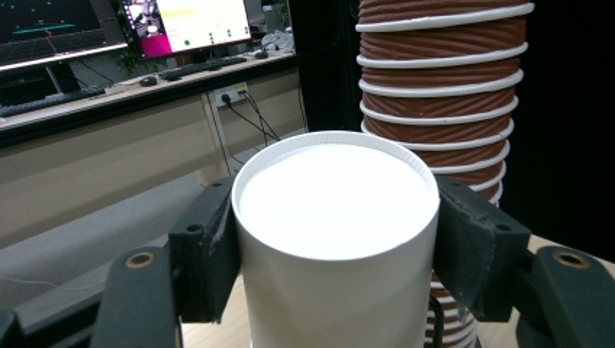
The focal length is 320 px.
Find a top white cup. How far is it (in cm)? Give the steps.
Pixel: (337, 239)
Edge pixels: (240, 239), (434, 239)
Span in pixels = 434 - 240 = 194 px
Real span ≈ 5.0 cm
Distance from the camera = focal length × real span / span in pixels = 320 × 5.0 / 194 = 8.2 cm
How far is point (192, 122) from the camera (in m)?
1.43
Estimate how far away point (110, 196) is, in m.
1.32
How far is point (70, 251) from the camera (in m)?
1.63
